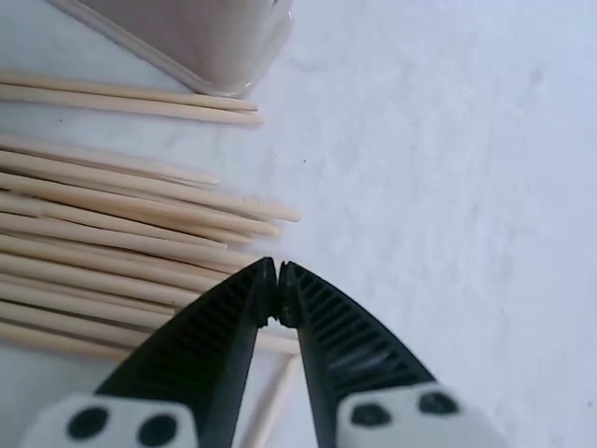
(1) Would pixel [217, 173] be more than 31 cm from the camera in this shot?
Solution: no
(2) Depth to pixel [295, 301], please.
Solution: roughly 11.5 cm
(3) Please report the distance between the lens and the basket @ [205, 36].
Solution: roughly 16.1 cm
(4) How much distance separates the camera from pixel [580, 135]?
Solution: roughly 23.6 cm
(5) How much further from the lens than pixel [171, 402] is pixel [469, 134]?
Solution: roughly 13.6 cm
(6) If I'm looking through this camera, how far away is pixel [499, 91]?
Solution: roughly 22.9 cm
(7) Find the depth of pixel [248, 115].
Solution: roughly 18.5 cm
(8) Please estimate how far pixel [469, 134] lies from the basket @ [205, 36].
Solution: roughly 13.5 cm
